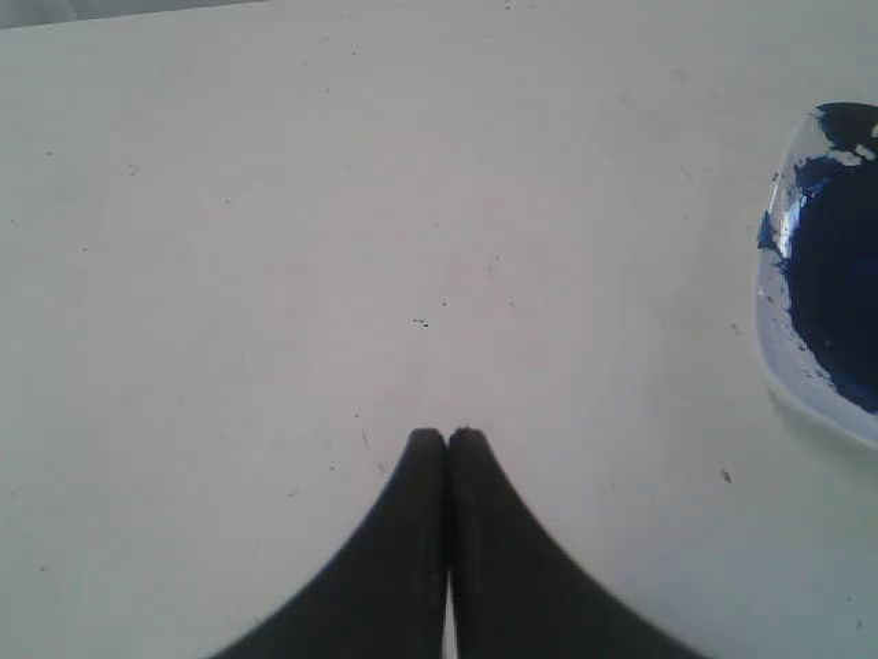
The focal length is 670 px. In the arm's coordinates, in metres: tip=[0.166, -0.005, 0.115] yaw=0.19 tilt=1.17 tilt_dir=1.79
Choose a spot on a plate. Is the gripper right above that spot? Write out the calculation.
Plate: at (785, 360)
Going straight down, the gripper lands: below the image
Gap right in the image: about 0.133 m
Gap up in the image: about 0.121 m
Image right, in the arm's axes = (cos(yaw), sin(yaw)) = (cos(0.19), sin(0.19)) = (0.982, 0.189)
Image up, in the arm's axes = (-sin(yaw), cos(yaw)) = (-0.189, 0.982)
Move = gap right * image right + gap up * image up = 0.133 * (0.982, 0.189) + 0.121 * (-0.189, 0.982) = (0.108, 0.144) m
Target = tip + move = (0.166, -0.005) + (0.108, 0.144) = (0.274, 0.139) m
Distance to move = sqrt(0.108^2 + 0.144^2) = 0.180 m
Lined up (within 0.02 m)? 0.180 >= 0.02, so no
